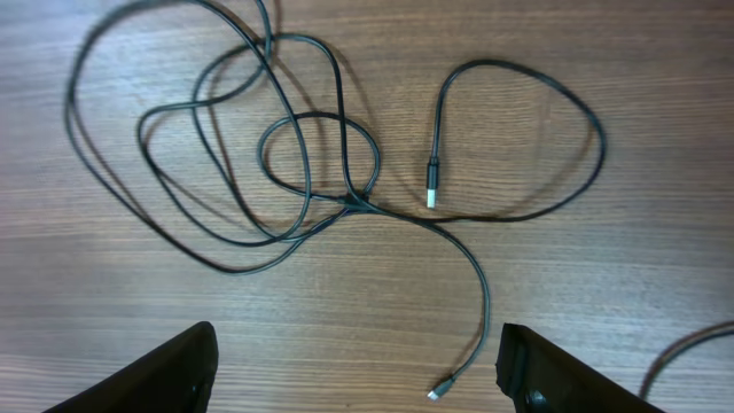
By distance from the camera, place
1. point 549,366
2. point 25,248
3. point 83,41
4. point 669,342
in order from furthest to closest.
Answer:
1. point 25,248
2. point 669,342
3. point 83,41
4. point 549,366

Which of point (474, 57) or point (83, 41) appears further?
point (83, 41)

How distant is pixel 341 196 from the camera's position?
26.3cm

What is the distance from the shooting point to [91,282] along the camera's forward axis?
31.2 cm

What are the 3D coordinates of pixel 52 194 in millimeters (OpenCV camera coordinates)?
(-243, -9, 288)

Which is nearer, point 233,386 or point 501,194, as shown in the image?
point 501,194

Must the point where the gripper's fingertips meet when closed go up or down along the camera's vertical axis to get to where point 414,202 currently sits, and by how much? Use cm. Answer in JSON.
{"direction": "up", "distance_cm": 3.7}

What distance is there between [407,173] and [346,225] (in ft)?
0.190

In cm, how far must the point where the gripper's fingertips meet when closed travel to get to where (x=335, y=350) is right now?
23.0

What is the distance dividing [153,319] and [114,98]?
0.183 metres

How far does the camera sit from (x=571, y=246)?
257 mm

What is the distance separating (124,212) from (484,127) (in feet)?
0.896

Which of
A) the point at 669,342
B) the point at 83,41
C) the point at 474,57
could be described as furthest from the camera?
the point at 669,342

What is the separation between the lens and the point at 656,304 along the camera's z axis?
0.869ft

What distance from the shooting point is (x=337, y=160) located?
0.255m

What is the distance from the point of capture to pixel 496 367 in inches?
11.35

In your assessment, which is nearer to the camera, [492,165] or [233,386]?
[492,165]

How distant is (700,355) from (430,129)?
26.4 cm

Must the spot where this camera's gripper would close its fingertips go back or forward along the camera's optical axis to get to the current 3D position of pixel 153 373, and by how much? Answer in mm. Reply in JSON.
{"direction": "back", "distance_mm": 28}

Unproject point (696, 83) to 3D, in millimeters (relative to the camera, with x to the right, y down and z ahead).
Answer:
(197, -72, 218)

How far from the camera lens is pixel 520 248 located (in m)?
0.262

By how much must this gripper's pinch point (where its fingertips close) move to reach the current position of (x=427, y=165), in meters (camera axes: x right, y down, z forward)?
(0.042, -0.061, 0.151)

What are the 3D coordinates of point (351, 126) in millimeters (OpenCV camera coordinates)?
(-8, -52, 247)

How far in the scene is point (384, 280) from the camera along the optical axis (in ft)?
0.924

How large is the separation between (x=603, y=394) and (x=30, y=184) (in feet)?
1.240

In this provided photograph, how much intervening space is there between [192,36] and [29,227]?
215mm

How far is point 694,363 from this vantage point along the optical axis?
0.277 meters
